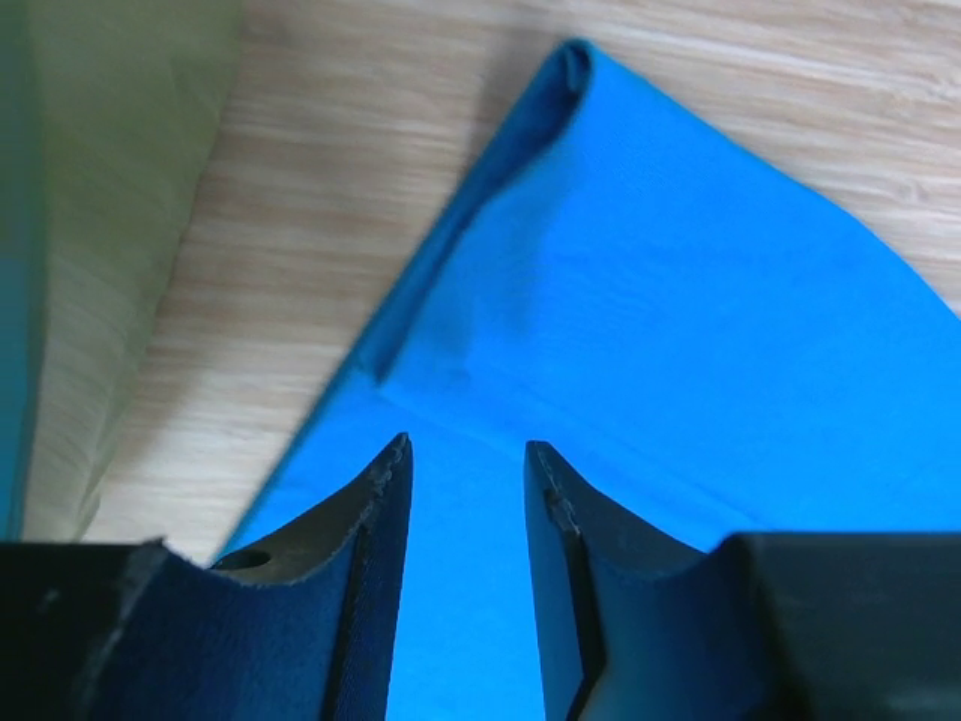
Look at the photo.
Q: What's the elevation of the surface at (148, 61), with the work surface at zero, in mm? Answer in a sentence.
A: Its height is 0mm.
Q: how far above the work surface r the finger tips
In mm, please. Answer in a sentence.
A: The drop is 40mm.
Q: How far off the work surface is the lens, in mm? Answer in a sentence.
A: It's 166mm up.
